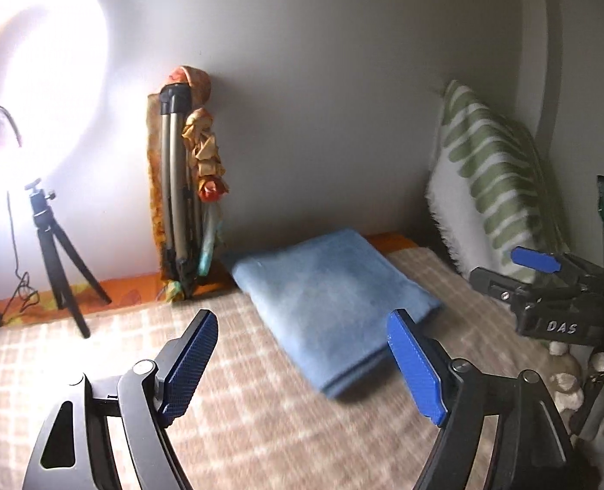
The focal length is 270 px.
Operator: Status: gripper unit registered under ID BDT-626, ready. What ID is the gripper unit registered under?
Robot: The gripper unit is registered under ID BDT-626.
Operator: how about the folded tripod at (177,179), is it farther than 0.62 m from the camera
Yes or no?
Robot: no
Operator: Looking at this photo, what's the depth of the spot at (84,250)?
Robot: The spot at (84,250) sits about 0.291 m away.
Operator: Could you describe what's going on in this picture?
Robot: Black gripper fingers with blue pads reach over a checked cover where a piece of fabric lies folded. Against the pale wall stand a small tripod beside a bright light and an upright bundle of poles with orange material around it. A striped pillow leans in the corner on the right, near another gripper marked "DAS".
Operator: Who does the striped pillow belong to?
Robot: I can't tell from the photo who owns the pillow.
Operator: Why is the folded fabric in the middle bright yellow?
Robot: The folded fabric in the middle is actually blue, not yellow.
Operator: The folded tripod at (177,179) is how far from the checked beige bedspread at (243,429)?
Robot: Best guess: 0.261 m.
